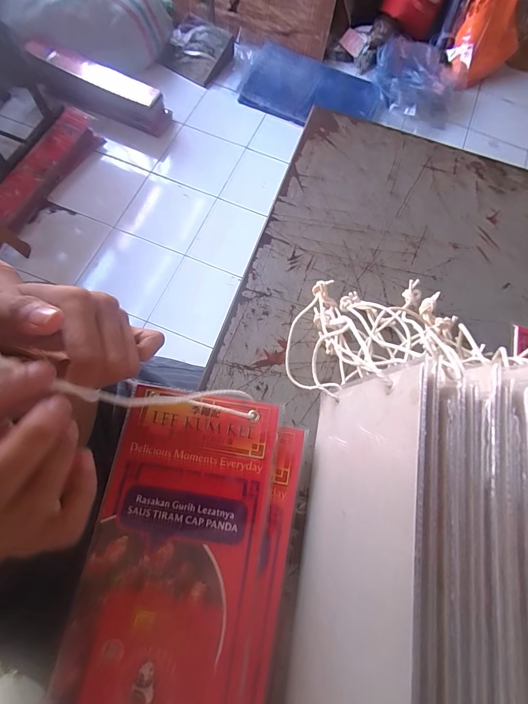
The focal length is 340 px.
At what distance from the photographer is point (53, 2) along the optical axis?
1295 mm

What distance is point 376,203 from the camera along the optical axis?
341mm

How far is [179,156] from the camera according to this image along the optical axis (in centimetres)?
159.1

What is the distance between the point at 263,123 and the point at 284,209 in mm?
1523

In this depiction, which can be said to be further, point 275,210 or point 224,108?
point 224,108

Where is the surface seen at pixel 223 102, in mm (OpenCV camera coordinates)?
(-186, -1146, 1572)

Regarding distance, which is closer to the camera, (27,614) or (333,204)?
(333,204)

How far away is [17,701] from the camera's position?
0.59 meters

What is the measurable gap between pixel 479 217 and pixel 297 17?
186.2 centimetres

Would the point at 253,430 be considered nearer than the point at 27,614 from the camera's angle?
Yes

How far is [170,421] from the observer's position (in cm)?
24.4

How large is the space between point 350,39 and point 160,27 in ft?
2.89

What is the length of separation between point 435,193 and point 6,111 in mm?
1789

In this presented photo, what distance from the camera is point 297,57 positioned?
1.66 metres

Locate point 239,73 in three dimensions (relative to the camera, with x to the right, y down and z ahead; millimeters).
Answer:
(-118, -1340, 1647)

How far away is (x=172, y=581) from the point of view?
8.39 inches

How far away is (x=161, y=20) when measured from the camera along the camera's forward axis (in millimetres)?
1524

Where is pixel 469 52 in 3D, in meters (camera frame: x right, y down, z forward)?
(0.969, -1.414, 1.613)

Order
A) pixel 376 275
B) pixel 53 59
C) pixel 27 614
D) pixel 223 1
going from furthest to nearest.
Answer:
1. pixel 223 1
2. pixel 53 59
3. pixel 27 614
4. pixel 376 275

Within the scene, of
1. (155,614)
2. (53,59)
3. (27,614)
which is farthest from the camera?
(53,59)

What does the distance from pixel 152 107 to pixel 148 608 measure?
171.4 centimetres

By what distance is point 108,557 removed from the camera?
21.6 centimetres

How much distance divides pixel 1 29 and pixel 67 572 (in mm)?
1571
